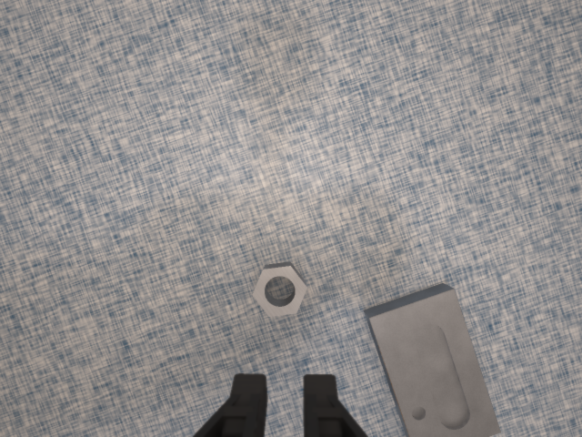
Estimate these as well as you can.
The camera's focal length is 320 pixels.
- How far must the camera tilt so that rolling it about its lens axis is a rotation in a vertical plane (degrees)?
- About 88°.
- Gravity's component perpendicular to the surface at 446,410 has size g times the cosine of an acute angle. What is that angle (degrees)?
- About 0°.
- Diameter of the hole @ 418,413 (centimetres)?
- About 1.1cm.
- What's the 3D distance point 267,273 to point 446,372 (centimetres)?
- About 16.8cm.
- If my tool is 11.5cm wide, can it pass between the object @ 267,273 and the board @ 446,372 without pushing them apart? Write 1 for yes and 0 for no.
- 0
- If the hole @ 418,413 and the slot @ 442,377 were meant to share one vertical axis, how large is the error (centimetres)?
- About 3.5cm.
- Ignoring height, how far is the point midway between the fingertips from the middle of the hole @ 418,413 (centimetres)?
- About 15.6cm.
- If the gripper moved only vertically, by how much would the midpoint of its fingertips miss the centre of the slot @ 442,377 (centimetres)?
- About 15.1cm.
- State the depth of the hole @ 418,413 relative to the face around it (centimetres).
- About 0.3cm.
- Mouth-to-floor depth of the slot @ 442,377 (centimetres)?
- About 0.3cm.
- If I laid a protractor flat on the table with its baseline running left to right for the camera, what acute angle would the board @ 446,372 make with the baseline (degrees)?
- About 71°.
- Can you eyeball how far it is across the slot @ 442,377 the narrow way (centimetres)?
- About 2.5cm.
